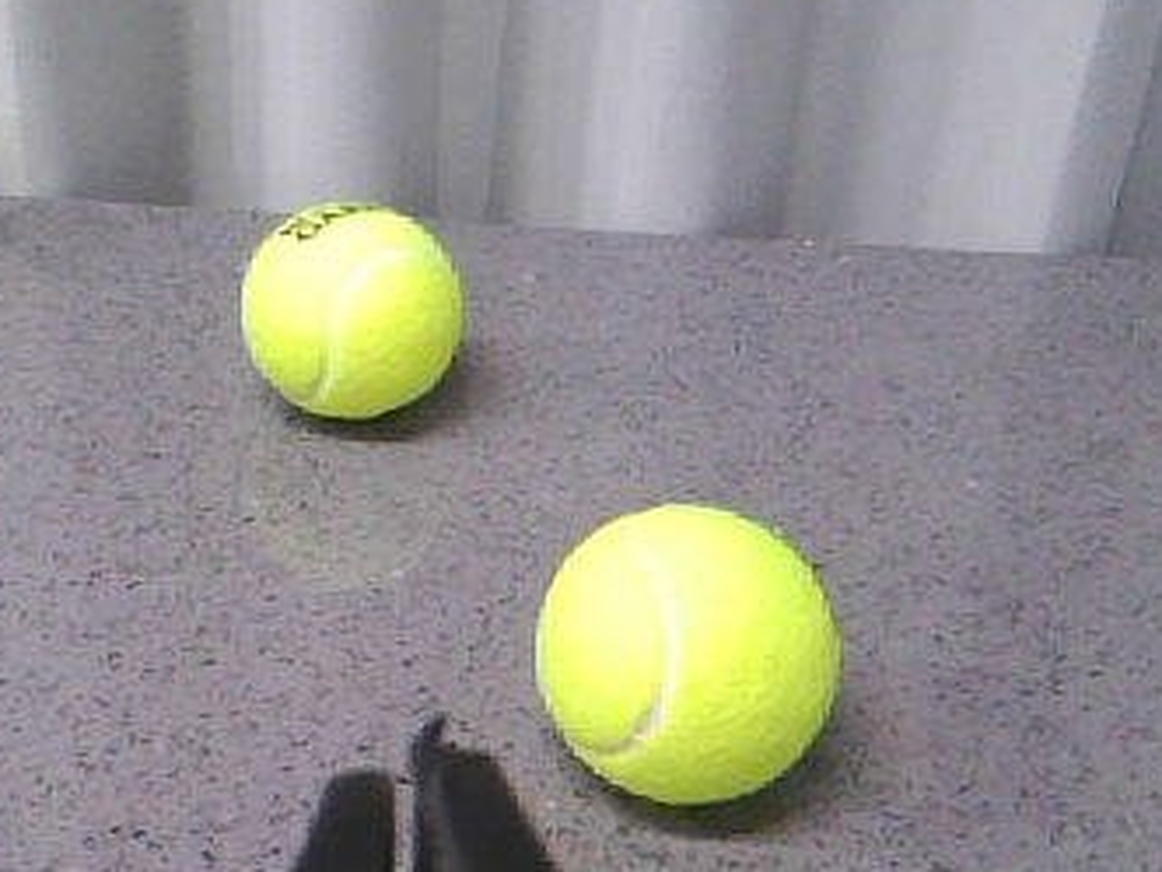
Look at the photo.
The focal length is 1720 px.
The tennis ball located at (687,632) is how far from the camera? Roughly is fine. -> It's roughly 366 mm from the lens.
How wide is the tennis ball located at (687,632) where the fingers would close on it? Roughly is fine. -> It measures about 67 mm.
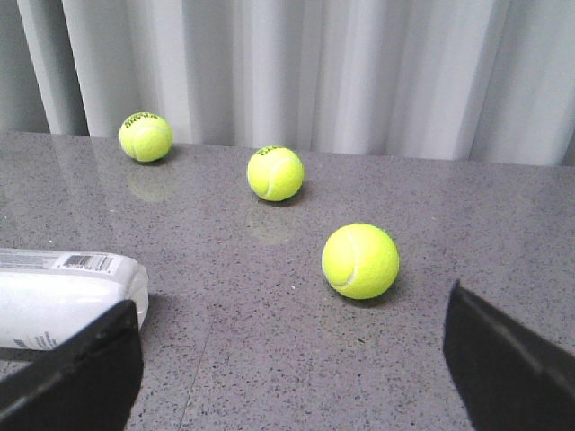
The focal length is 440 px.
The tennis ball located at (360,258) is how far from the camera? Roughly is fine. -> It's roughly 369 mm from the lens.
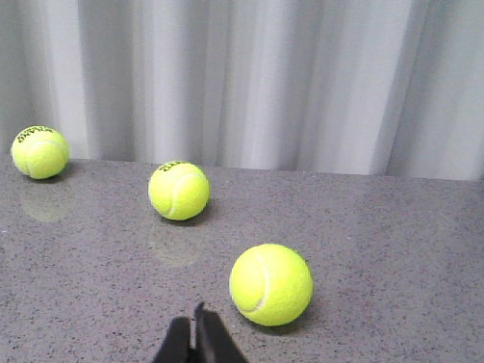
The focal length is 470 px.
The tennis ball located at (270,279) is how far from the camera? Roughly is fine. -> It's roughly 366 mm from the lens.
